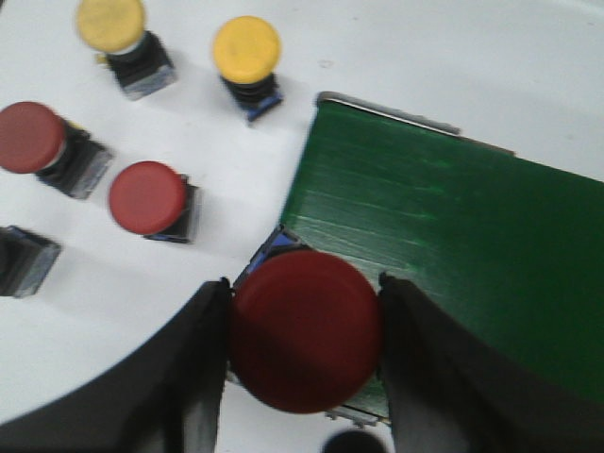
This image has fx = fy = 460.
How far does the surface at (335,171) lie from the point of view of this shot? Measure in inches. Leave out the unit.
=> 9.8
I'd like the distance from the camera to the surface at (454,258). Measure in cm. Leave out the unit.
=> 24.4
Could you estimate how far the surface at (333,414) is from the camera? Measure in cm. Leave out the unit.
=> 23.5
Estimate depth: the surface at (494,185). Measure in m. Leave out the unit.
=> 0.250
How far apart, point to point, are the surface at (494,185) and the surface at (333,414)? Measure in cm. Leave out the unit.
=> 14.6
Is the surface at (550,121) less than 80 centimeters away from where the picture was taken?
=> Yes.
